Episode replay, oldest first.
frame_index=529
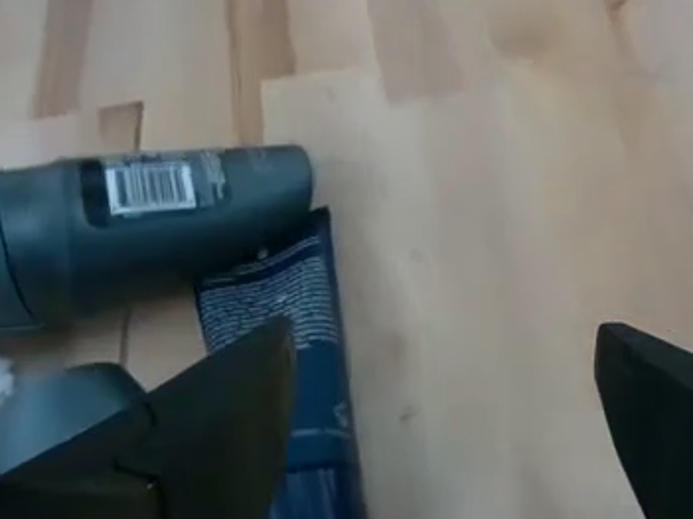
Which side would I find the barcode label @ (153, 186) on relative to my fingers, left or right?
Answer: left
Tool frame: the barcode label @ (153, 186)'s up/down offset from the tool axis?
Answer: up: 0.3 inches
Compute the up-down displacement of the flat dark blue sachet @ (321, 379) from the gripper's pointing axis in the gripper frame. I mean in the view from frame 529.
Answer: down: 1.2 inches
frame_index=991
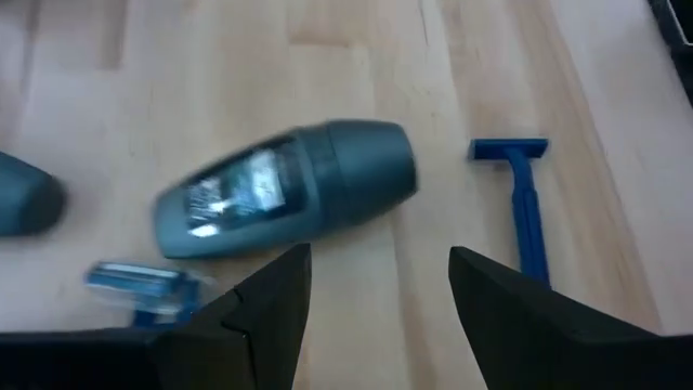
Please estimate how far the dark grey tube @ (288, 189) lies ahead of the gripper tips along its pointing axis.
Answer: ~0.9 inches
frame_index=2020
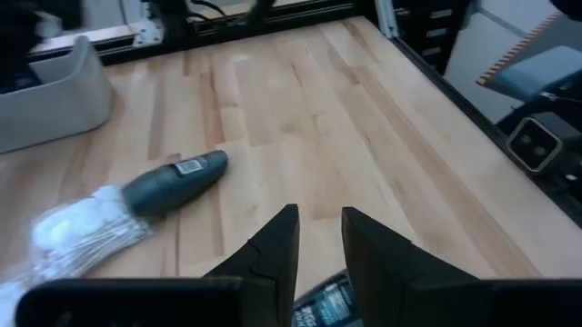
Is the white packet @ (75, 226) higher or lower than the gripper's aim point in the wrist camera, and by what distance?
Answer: down: 3.7 inches
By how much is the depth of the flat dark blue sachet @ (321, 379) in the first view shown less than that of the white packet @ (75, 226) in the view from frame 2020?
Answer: 4.8 inches
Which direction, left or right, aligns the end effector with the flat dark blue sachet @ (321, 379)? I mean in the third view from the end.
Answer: left
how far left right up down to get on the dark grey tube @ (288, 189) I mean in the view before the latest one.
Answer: left: 1.3 inches, up: 0.6 inches
